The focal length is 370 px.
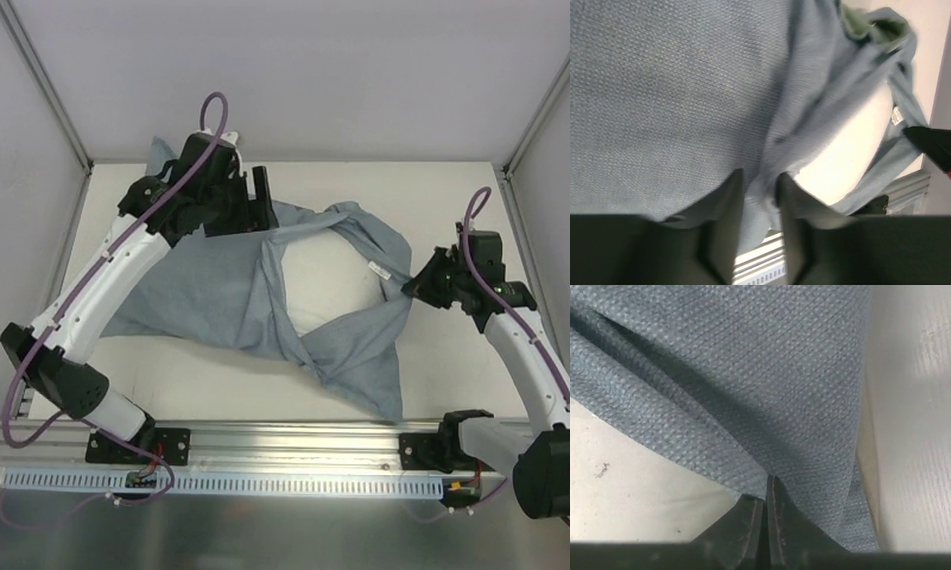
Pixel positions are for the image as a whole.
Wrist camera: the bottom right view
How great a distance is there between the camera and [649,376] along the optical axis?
15.7cm

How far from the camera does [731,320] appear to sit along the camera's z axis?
0.159 m

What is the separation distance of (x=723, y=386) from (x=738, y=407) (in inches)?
0.45

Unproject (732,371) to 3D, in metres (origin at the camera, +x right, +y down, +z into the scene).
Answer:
(-0.012, -0.024, 0.160)

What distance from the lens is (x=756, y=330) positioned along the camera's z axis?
0.160 metres

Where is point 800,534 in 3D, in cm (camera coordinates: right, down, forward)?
(0.9, 2.5, 8.6)

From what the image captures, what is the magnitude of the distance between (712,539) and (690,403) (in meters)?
0.080

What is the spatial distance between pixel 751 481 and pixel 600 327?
0.092 m

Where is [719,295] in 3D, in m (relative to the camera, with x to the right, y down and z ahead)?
(-0.017, -0.055, 0.158)

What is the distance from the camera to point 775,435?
0.170m

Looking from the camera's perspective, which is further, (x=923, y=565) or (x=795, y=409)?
(x=795, y=409)

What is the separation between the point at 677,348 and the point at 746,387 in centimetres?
3.3

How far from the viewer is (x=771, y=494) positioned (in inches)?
4.65

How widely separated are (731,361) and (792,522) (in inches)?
3.39

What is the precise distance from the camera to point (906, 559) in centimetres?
3.3

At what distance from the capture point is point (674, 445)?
0.469 feet

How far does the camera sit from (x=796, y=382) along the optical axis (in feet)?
0.543

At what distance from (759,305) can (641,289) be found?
0.048 m

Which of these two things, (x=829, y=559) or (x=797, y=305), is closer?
(x=829, y=559)

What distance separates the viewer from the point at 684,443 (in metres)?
0.143
